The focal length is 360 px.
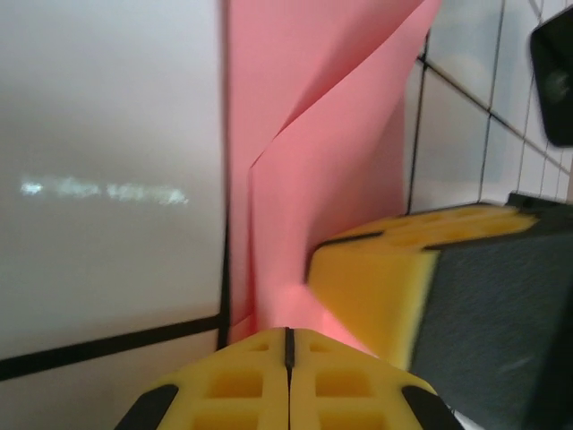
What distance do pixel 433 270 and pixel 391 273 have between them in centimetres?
1.0

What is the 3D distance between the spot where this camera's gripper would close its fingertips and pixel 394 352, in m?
0.027

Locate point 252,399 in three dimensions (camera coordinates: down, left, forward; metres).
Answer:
(0.031, 0.005, 0.060)

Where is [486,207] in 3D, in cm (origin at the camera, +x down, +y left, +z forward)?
(-0.3, -6.8, 11.8)

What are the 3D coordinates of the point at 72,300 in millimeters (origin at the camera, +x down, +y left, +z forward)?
(16, 41, 68)

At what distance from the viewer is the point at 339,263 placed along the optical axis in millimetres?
105

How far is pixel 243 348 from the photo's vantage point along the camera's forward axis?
0.079 meters

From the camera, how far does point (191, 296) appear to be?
0.086 meters

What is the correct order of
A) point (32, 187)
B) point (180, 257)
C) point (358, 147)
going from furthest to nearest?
1. point (358, 147)
2. point (180, 257)
3. point (32, 187)

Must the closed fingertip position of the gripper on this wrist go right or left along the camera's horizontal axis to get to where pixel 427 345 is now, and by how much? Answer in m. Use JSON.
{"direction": "right", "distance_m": 0.034}

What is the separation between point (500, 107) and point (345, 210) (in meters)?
0.189

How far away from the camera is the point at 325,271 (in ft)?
0.359

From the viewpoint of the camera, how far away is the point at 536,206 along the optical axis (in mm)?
130

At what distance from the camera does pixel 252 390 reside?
7.3 cm

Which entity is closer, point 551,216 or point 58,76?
point 58,76

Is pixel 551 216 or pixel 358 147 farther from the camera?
pixel 358 147

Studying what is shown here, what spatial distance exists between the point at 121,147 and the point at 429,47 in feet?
0.482

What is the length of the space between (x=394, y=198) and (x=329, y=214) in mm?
45

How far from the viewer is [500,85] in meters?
0.237

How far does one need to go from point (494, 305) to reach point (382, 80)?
8.8 cm

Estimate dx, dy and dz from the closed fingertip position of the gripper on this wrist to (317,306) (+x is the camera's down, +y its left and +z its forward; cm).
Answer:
(-0.3, -1.0, 2.8)

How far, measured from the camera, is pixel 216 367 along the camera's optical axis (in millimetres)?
71

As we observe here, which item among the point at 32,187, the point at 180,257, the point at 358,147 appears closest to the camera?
the point at 32,187

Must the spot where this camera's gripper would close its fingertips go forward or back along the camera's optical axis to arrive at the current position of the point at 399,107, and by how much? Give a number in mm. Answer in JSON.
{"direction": "forward", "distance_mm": 52}

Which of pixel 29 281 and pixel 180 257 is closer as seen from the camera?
pixel 29 281

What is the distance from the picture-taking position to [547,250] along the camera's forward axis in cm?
8.1

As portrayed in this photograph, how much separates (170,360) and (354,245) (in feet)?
0.195
